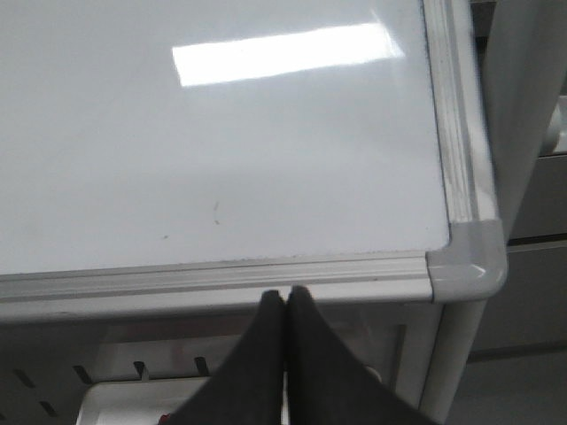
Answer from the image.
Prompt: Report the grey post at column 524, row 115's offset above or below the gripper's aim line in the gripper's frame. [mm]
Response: up 43 mm

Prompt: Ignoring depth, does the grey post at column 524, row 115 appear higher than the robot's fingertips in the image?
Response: yes

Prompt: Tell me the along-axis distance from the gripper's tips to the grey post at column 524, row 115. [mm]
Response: 71 mm

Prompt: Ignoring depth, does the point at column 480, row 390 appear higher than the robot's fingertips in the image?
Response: no

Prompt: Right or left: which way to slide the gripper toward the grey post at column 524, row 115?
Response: right

